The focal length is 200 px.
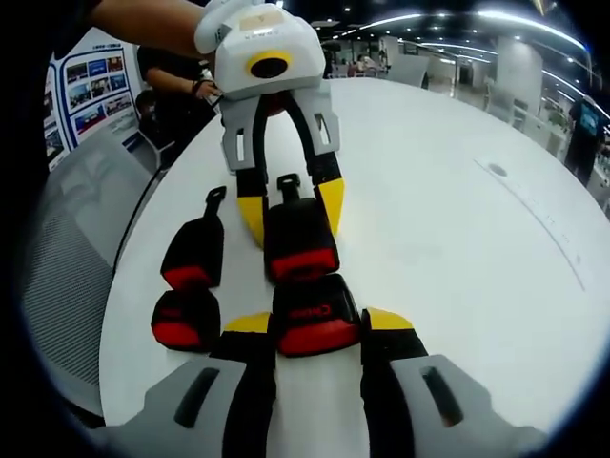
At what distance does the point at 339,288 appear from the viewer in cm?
11.8

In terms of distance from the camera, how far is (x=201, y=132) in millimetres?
595

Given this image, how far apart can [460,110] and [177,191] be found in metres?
0.929

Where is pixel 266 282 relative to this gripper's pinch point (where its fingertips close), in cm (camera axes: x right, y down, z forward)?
(-3.8, -1.8, 2.5)

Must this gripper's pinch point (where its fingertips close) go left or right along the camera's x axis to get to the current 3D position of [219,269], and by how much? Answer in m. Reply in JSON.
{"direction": "left", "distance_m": 0.081}

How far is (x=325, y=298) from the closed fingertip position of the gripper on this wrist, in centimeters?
2.4

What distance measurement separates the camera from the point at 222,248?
0.175 metres

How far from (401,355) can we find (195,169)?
0.413 meters

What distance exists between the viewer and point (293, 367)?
102mm

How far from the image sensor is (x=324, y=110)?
0.466ft

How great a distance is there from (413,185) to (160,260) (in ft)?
1.008

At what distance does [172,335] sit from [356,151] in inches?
12.70

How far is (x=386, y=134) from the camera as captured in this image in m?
0.342

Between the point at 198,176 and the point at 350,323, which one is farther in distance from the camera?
the point at 198,176

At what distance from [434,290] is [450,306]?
1.9 centimetres

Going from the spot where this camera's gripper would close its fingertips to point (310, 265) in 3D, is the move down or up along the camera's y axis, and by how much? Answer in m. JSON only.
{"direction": "up", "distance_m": 0.037}

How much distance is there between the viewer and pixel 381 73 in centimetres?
340.8

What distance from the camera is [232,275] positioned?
0.520 feet

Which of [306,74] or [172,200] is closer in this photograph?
[306,74]

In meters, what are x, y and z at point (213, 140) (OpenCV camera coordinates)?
(-0.262, -0.231, 0.464)

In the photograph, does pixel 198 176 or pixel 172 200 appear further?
pixel 198 176

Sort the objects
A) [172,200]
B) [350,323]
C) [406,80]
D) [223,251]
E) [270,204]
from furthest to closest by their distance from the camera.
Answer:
[406,80], [172,200], [270,204], [223,251], [350,323]

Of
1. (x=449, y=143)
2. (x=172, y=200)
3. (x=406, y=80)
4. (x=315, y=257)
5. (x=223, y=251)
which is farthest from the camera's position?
(x=406, y=80)

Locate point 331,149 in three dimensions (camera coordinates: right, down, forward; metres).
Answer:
(0.016, -0.062, 0.152)

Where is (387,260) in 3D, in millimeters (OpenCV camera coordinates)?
(61, 27, 151)

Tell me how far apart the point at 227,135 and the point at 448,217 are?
220 mm

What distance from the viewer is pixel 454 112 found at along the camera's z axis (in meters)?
0.490
